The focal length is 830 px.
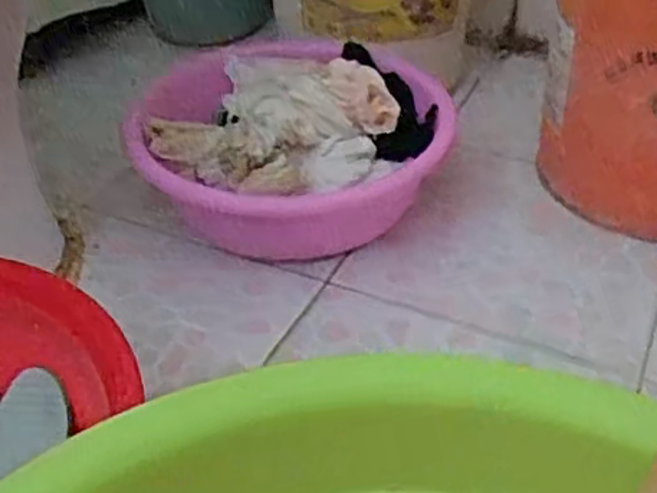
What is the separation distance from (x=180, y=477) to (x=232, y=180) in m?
0.39

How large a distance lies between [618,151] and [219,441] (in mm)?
580

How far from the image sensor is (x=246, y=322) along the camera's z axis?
762 mm

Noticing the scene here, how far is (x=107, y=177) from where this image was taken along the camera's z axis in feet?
2.86

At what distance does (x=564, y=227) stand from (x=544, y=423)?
0.49m

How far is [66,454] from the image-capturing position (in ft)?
1.28

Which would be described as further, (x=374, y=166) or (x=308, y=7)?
(x=308, y=7)

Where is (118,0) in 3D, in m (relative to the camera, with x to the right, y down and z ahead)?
(-0.298, -0.349, 1.186)

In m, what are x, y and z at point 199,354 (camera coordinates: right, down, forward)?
(-0.112, 0.094, 0.723)

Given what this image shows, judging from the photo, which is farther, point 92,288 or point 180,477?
point 92,288

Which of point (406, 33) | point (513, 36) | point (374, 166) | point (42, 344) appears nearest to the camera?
point (42, 344)

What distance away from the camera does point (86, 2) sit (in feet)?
3.94

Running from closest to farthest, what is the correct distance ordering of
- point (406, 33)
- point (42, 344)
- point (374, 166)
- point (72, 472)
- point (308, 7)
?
point (72, 472)
point (42, 344)
point (374, 166)
point (308, 7)
point (406, 33)

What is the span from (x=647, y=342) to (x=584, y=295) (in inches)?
3.00

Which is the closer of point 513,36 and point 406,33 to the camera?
point 406,33

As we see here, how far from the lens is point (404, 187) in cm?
78.9

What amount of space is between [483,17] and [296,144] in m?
0.53

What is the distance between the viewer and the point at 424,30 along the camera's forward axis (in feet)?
3.56

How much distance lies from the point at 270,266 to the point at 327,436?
0.40 m

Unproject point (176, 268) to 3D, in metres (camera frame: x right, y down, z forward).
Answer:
(-0.147, 0.021, 0.807)

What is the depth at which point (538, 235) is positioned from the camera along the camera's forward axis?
869 millimetres

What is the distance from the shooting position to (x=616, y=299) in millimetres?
785

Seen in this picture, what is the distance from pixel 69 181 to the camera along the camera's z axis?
857mm
